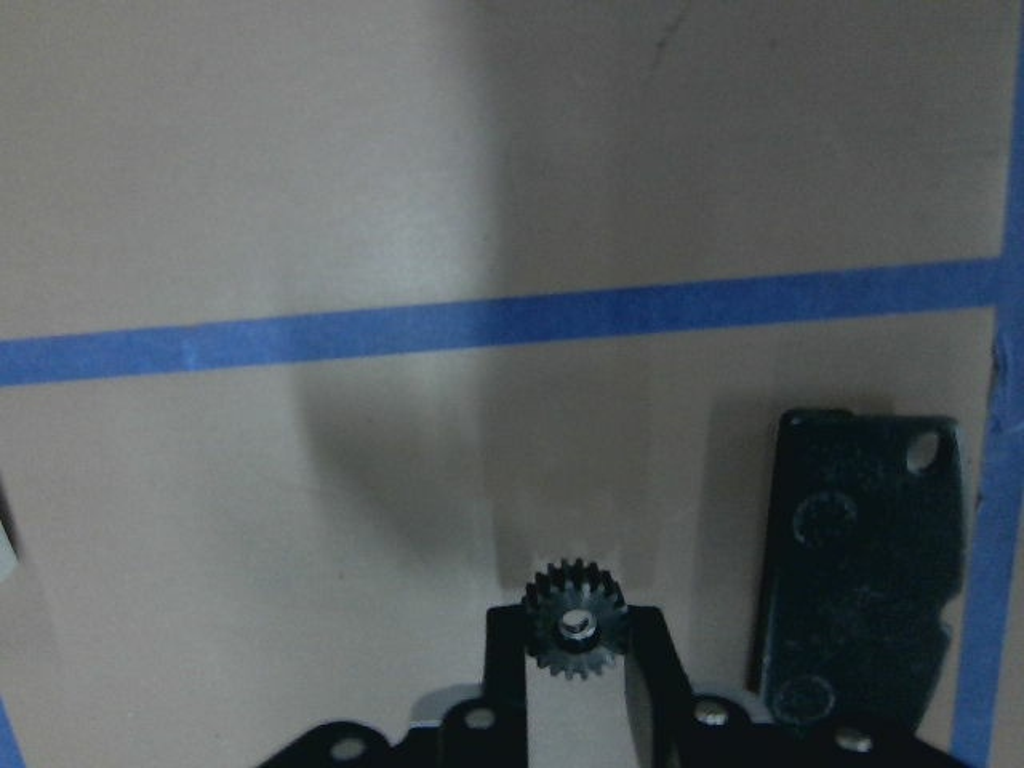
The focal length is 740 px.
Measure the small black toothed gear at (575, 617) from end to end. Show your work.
True size ≈ 2.1 cm
Endpoints: (570, 564), (582, 677)
Size in the image = sqrt((582 - 570)^2 + (677 - 564)^2) = 114 px
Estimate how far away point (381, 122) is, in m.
0.142
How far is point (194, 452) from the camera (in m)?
0.162
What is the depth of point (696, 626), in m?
0.173
